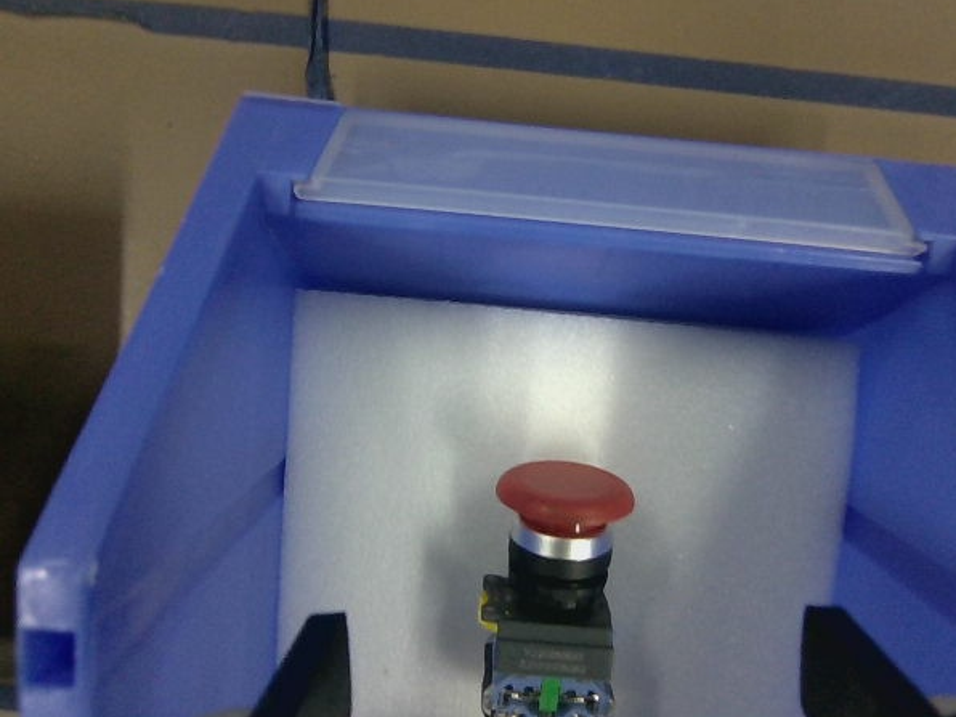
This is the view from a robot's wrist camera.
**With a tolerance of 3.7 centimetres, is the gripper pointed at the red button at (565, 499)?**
Yep

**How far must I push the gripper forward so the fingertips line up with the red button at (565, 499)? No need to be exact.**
About 4 centimetres

